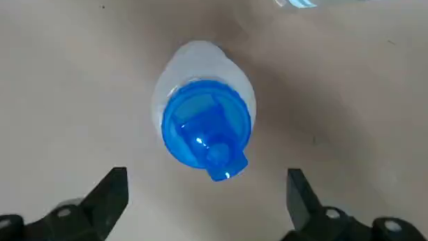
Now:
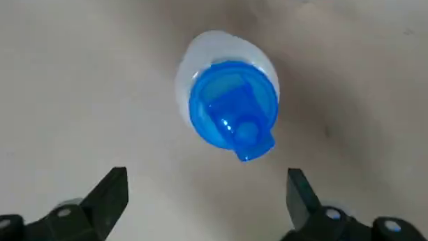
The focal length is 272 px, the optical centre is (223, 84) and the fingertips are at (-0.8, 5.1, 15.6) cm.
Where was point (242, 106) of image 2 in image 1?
[214, 127]
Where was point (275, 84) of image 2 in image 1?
[250, 103]
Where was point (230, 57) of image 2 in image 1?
[204, 76]
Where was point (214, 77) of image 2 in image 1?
[186, 98]
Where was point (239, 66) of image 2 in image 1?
[210, 85]
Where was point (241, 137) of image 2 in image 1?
[213, 158]
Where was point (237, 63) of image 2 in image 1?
[209, 82]
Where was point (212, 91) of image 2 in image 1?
[184, 111]
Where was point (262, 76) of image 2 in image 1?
[235, 97]
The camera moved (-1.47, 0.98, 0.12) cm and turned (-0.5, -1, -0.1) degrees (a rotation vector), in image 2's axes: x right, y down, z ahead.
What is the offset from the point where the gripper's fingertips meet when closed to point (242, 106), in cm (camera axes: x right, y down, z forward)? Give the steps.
Match in image 1: (214, 127)
Lens distortion: small
With the camera's turn undone = (214, 127) rotated by (0.5, 1, 0.1) degrees = (219, 125)
Shift in x = 219 - 242 = -23 px
Pixels from centre = 219 - 223 = -4 px
Depth = (focal length · move right - pixels from centre · move ahead) / shift = (272 · (-1.47) - (-4) · 0.12) / (-23) = (-399.84 - (-0.48)) / (-23) = -399.36 / (-23) = 17.4 cm
Right of the camera = (x - centre x) · depth / focal length = (242 - 223) · 17.4 / 272 = 1.2 cm
Down from the camera = (y - centre y) · depth / focal length = (106 - 84) · 17.4 / 272 = 1.4 cm
From the fingertips = (right, down, depth) - fingertips = (1.2, 1.4, 17.4) - (-0.8, 5.1, 15.6) = (2.0, -3.7, 1.8) cm
Between the fingers? no
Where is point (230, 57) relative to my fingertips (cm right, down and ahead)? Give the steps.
Match in image 1: (204, 76)
Lens distortion: small
With the camera's turn undone = (204, 76) rotated by (0.5, 1, 0.1) degrees = (209, 74)
Shift in x = 209 - 230 = -21 px
Pixels from centre = 209 - 223 = -14 px
Depth = (focal length · move right - pixels from centre · move ahead) / shift = (272 · (-1.47) - (-14) · 0.12) / (-21) = (-399.84 - (-1.68)) / (-21) = -398.16 / (-21) = 19.0 cm
Right of the camera = (x - centre x) · depth / focal length = (230 - 223) · 19.0 / 272 = 0.5 cm
Down from the camera = (y - centre y) · depth / focal length = (57 - 84) · 19.0 / 272 = -1.9 cm
From the fingertips = (right, down, depth) - fingertips = (0.5, -1.9, 19.0) - (-0.8, 5.1, 15.6) = (1.3, -7.0, 3.4) cm
Between the fingers? no
